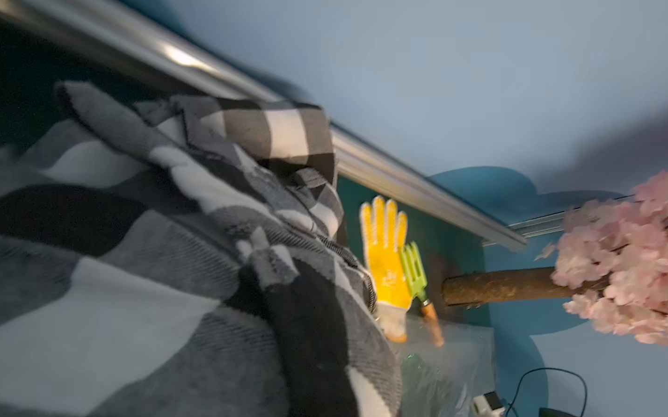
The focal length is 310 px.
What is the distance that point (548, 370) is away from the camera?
2.216 ft

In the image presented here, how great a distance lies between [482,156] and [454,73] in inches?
7.06

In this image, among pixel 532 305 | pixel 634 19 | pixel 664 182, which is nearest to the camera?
pixel 634 19

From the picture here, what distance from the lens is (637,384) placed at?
21.98 inches

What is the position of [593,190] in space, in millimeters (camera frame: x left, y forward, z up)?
(-477, 538, 30)

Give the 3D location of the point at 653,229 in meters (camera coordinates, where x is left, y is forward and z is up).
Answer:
(-0.406, 0.360, -0.025)

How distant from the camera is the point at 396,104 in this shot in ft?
1.171

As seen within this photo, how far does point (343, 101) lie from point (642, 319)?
0.468m

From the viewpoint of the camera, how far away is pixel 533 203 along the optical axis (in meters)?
0.597

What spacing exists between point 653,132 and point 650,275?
178mm

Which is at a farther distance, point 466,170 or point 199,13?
point 466,170

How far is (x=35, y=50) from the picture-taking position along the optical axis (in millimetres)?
273

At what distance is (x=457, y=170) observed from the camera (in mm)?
491

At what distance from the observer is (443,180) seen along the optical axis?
0.521 m

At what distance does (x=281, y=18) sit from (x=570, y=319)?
796mm

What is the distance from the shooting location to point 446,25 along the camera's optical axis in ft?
0.868

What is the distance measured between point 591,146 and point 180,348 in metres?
0.539

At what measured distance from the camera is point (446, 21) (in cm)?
26.1

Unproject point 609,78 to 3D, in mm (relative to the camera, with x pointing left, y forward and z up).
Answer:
(-282, 307, 124)

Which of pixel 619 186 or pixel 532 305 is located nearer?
pixel 619 186

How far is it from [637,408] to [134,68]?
3.143 feet

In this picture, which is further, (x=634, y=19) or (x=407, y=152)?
(x=407, y=152)

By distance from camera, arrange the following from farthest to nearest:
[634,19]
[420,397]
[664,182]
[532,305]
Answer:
[532,305]
[420,397]
[664,182]
[634,19]
